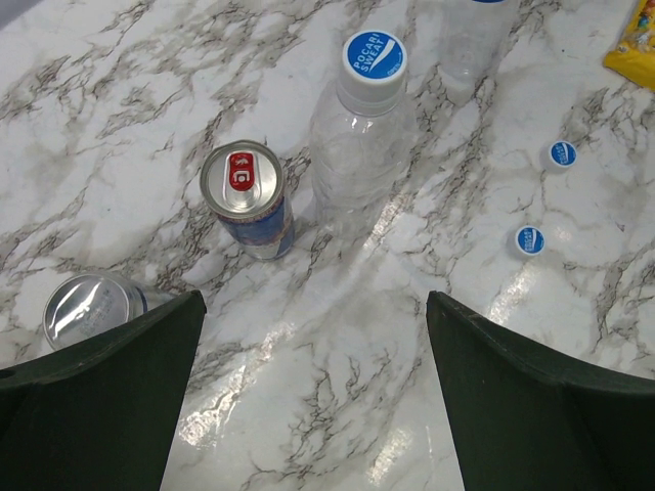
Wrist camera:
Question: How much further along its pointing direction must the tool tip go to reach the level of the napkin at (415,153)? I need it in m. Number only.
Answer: Not in view.

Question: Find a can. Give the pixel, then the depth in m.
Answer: (246,199), 0.240 m

